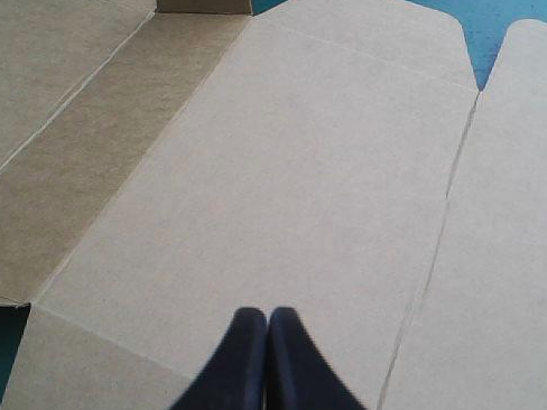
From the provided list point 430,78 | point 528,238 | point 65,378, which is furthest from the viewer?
point 430,78

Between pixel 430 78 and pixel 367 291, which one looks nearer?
pixel 367 291

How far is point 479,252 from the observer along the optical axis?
1.074ft

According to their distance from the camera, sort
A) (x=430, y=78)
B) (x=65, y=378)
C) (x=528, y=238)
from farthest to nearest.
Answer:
(x=430, y=78) > (x=528, y=238) > (x=65, y=378)

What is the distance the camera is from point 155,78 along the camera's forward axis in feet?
1.359

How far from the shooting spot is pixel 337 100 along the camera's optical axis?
406mm

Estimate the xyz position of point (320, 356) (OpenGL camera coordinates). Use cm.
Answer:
(0.8, -2.6, -9.7)

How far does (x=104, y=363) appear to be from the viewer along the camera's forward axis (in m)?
0.280

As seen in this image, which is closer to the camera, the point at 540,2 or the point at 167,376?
the point at 167,376

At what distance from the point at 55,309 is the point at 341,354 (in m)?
0.154

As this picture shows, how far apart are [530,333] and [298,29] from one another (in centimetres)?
28.8

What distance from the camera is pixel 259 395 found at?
8.8 centimetres

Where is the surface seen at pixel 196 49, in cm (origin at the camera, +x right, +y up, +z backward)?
(-6.1, 12.3, -43.6)

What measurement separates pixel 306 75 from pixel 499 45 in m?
0.159

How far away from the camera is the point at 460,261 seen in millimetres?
323

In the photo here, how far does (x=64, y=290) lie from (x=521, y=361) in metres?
0.244

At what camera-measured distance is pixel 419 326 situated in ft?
0.978

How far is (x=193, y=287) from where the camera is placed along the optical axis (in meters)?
0.308

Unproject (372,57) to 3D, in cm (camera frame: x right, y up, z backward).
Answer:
(7.8, 11.6, -43.8)

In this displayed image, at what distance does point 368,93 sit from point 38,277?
0.845 feet

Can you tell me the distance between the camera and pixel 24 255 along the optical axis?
0.317 m

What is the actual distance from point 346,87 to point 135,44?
0.562 feet

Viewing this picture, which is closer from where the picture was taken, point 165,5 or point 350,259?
point 350,259
